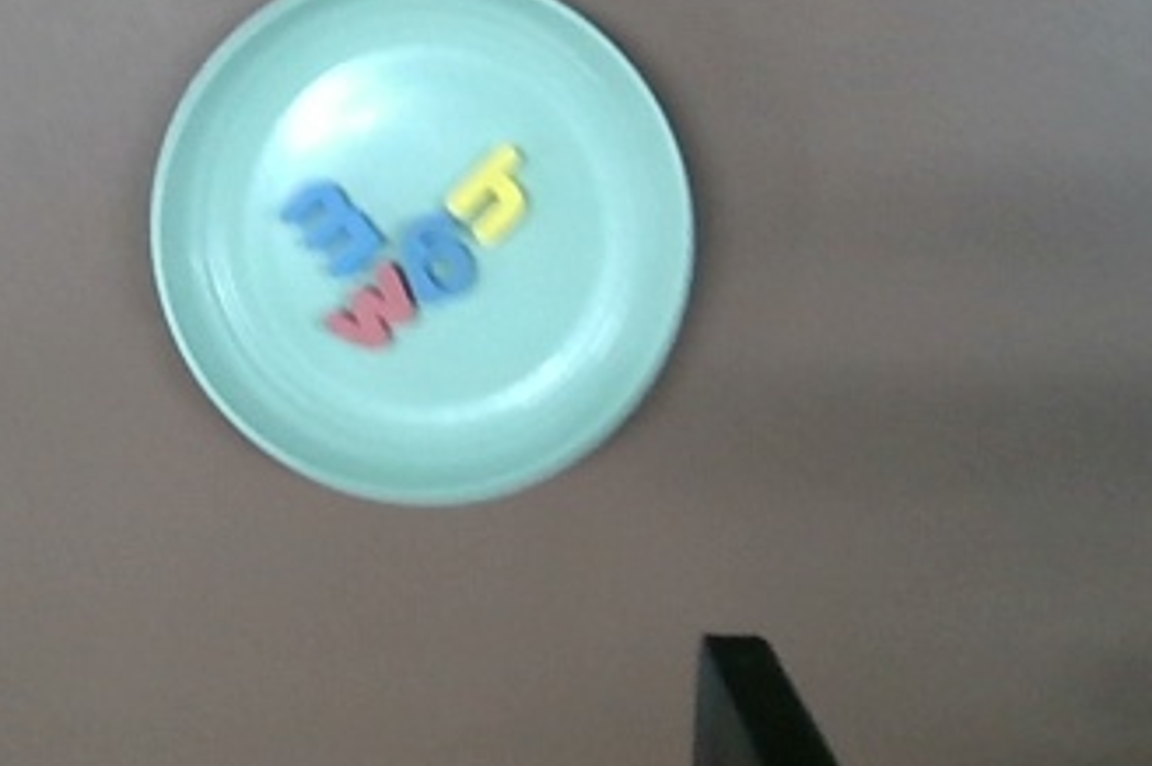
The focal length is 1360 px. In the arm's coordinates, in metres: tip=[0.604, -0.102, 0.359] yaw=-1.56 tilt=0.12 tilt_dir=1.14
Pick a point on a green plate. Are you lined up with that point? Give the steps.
Green plate: pixel (425, 211)
Going straight down, the gripper lands at: (463, 316)
Gap right in the image ≈ -0.015 m
Gap up in the image ≈ 0.040 m
Image right, in the arm's axes = (cos(yaw), sin(yaw)) = (cos(-1.56), sin(-1.56)) = (0.011, -1.000)
Image up, in the arm's axes = (-sin(yaw), cos(yaw)) = (1.000, 0.011)
Move = gap right × image right + gap up × image up = -0.015 × (0.011, -1.000) + 0.040 × (1.000, 0.011) = (0.040, 0.015) m
Target = tip + move = (0.604, -0.102) + (0.040, 0.015) = (0.644, -0.087) m
Length of the move = √(0.040² + 0.015²) = 0.043 m
Lined up (within 0.02 m)? 0.043 ≥ 0.02, so no
